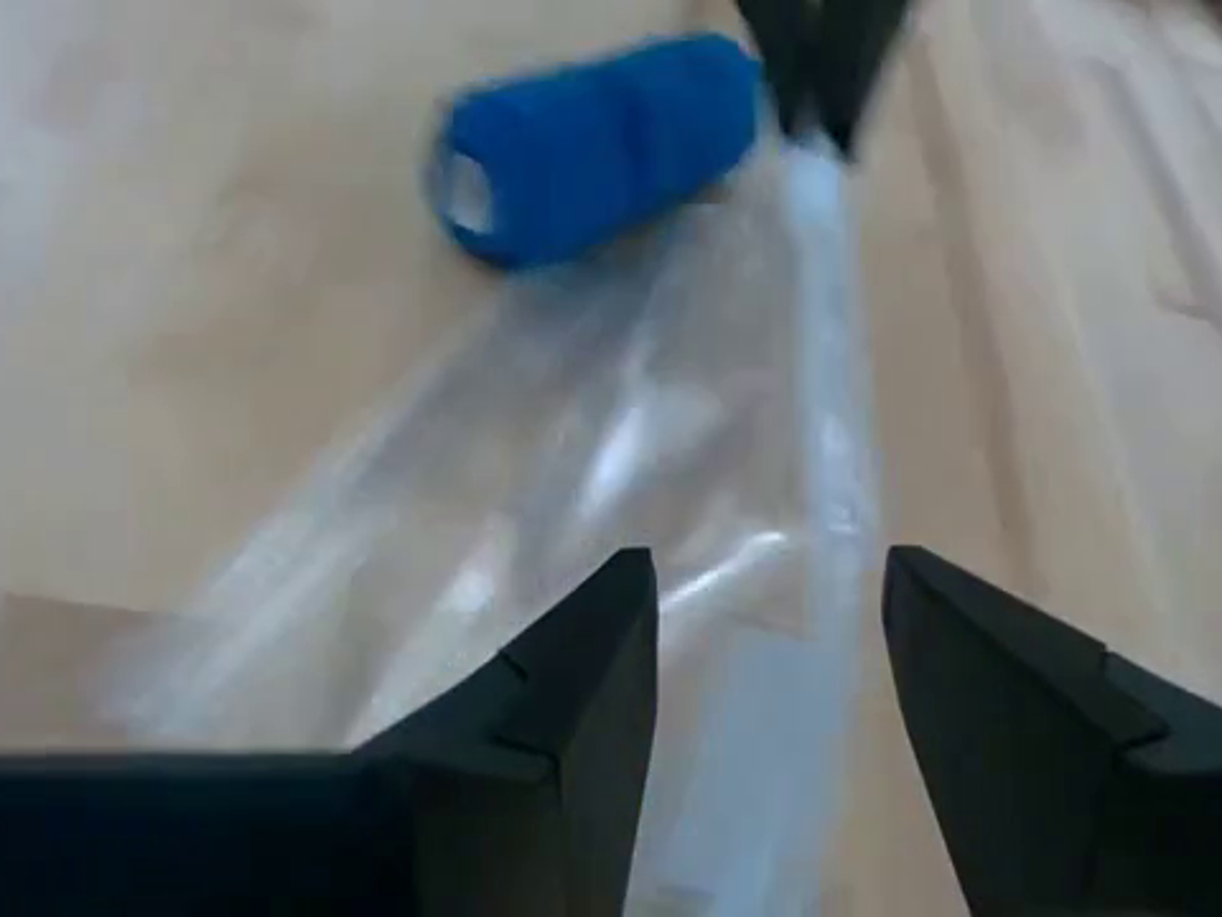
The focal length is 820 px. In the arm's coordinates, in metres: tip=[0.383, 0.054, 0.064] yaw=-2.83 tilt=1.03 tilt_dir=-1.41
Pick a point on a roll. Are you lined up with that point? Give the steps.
Roll: at (599, 146)
Where the gripper would land if it went straight down: (655, 758)
Offset right in the picture ≈ -0.029 m
Offset up in the picture ≈ 0.138 m
Picture right, in the arm's axes = (cos(yaw), sin(yaw)) = (cos(-2.83), sin(-2.83)) = (-0.952, -0.307)
Picture up, in the arm's axes = (-sin(yaw), cos(yaw)) = (0.307, -0.952)
Move = offset right · picture right + offset up · picture up = -0.029 · (-0.952, -0.307) + 0.138 · (0.307, -0.952) = (0.070, -0.122) m
Goal = tip + move = (0.383, 0.054) + (0.070, -0.122) = (0.453, -0.068) m
Length of the move = √(0.070² + (-0.122)²) = 0.141 m
Lined up (within 0.02 m)? 0.141 ≥ 0.02, so no
